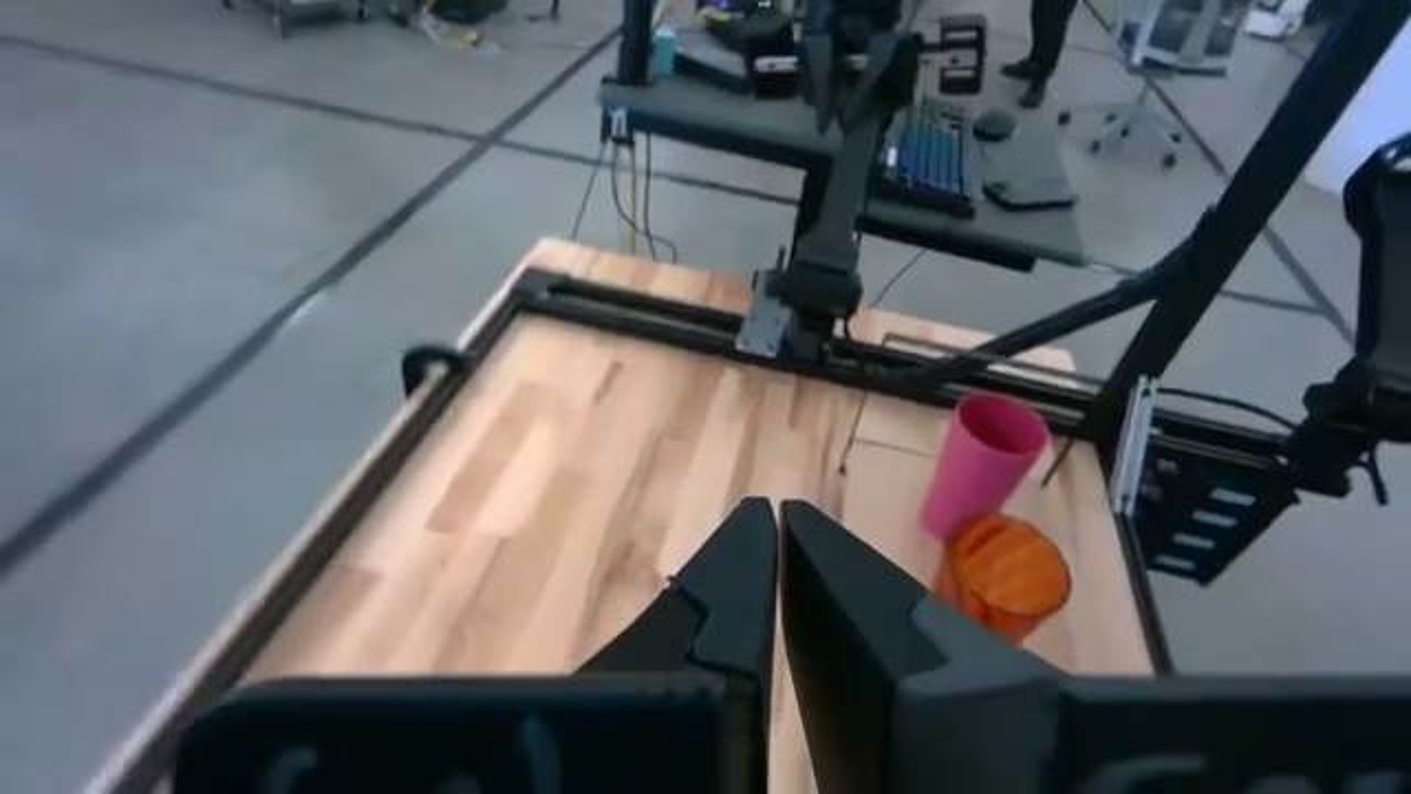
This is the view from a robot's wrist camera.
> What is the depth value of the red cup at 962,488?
0.634 meters
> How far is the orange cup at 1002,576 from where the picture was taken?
0.518 meters
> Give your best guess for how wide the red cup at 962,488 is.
0.072 meters
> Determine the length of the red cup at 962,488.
0.147 meters
